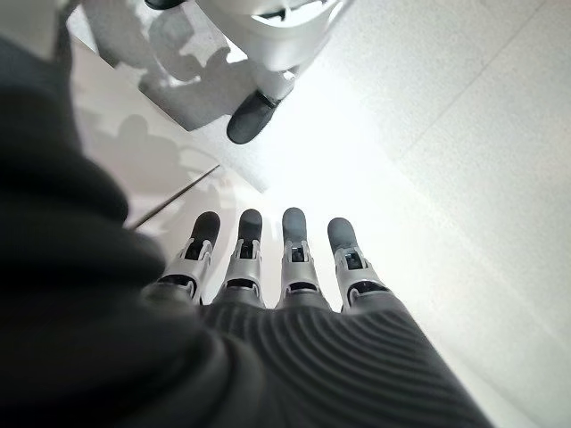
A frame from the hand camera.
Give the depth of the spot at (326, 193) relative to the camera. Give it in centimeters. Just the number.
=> 55.9
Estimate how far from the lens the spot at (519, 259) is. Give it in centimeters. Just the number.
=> 60.8
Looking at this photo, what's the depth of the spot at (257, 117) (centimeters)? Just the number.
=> 48.5
